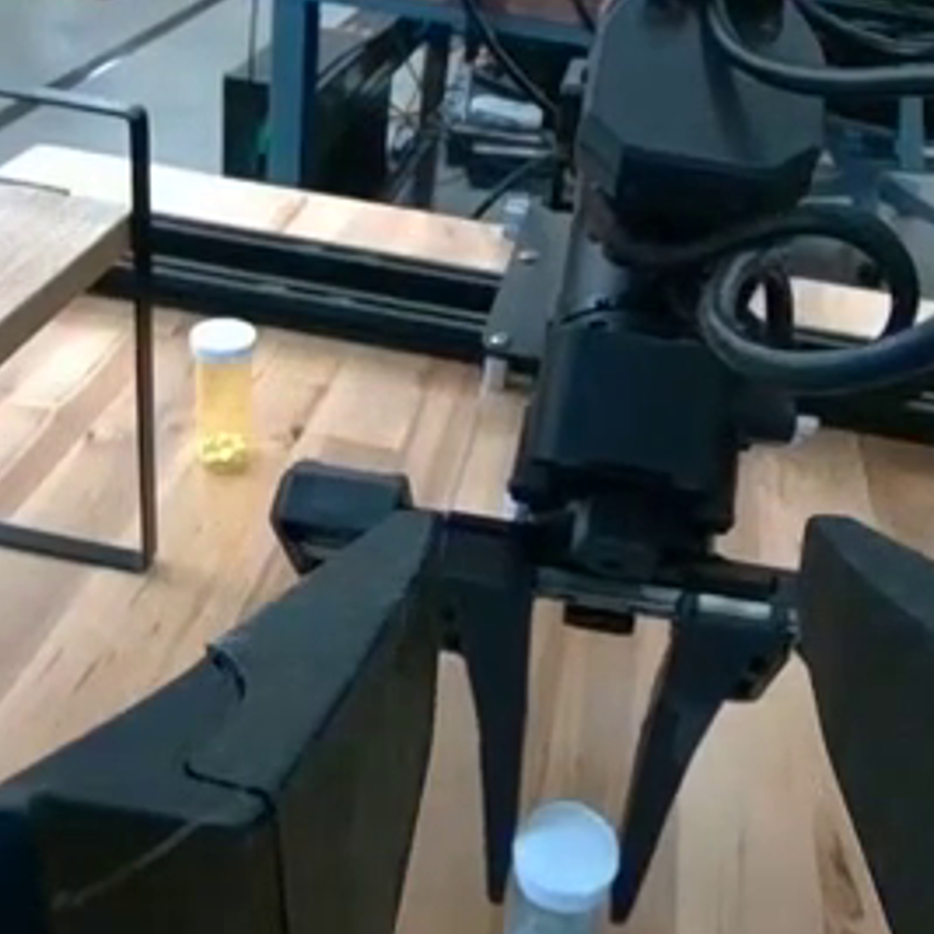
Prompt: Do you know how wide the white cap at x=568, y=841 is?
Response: about 2.4 centimeters

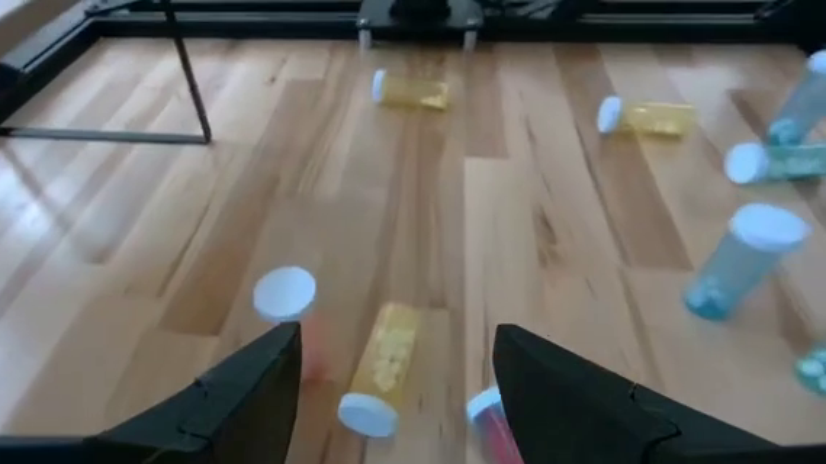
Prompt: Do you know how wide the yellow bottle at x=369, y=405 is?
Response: about 2.4 centimeters

